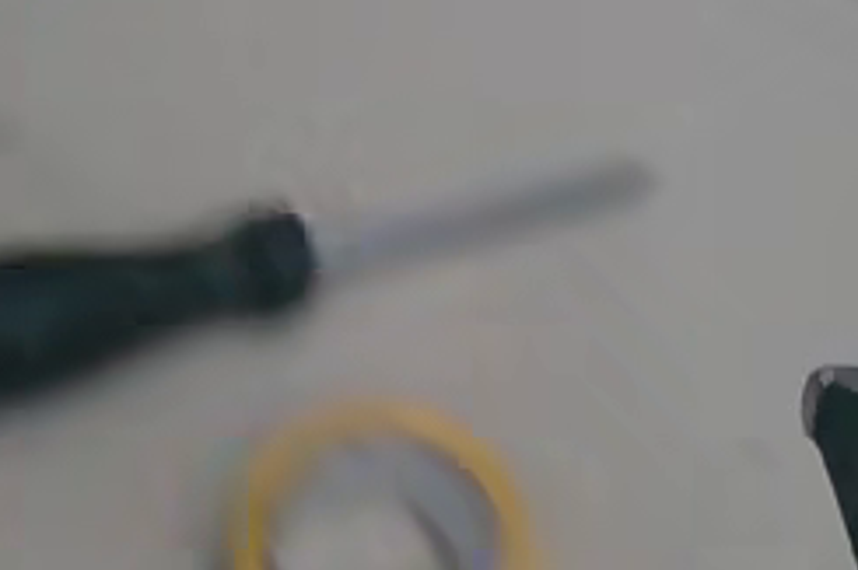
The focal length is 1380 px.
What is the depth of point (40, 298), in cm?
22.0
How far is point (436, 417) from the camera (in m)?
0.230
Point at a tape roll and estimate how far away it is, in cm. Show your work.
Position in the image: (446, 477)
Endpoints: (229, 559), (530, 559)
Size in the image = 530 - 229 = 301 px
Real size: about 4.6 cm
Distance = focal length * real size / size in the image = 1380 * 4.6 / 301 = 21.1 cm
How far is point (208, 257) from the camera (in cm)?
22.8
